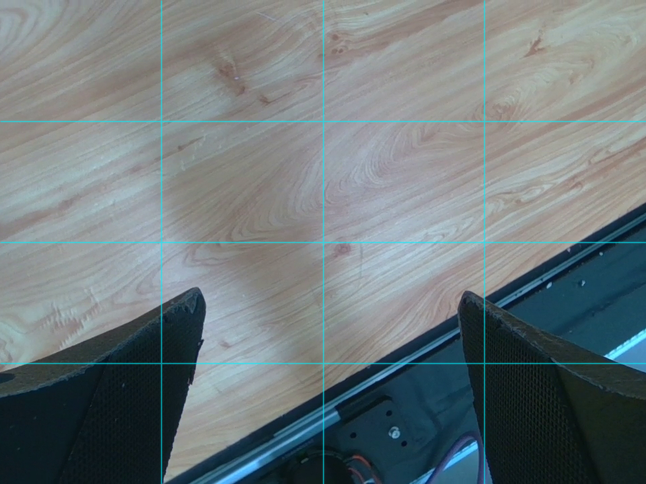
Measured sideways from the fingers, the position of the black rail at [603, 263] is 12 inches to the right.
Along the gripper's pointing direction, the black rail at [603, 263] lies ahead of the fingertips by 8 inches.
